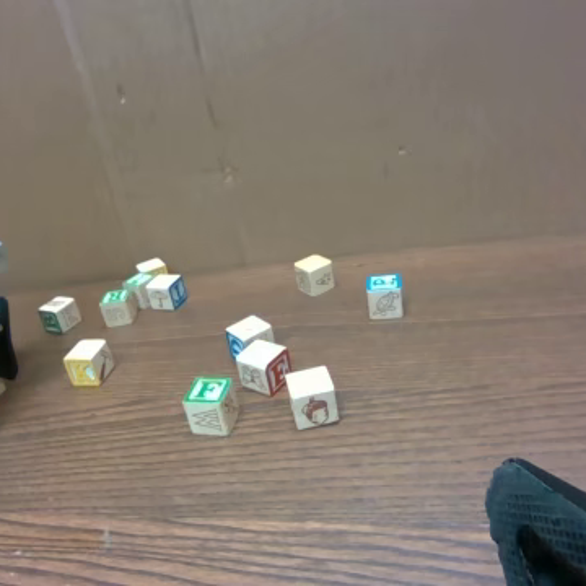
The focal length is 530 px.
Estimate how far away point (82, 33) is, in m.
0.570
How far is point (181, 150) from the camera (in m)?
0.609
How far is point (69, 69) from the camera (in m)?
0.593
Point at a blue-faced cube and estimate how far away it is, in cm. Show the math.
Pixel: (381, 284)
Endpoints: (383, 275), (386, 318)
Size in pixels = sqrt((386 - 383)^2 + (318 - 275)^2) = 43 px
Physical size ≈ 3.8 cm
Distance from the camera = focal length * physical size / size in pixels = 530 * 3.8 / 43 = 46.8 cm
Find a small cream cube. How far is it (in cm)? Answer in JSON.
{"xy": [313, 269], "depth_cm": 54.1}
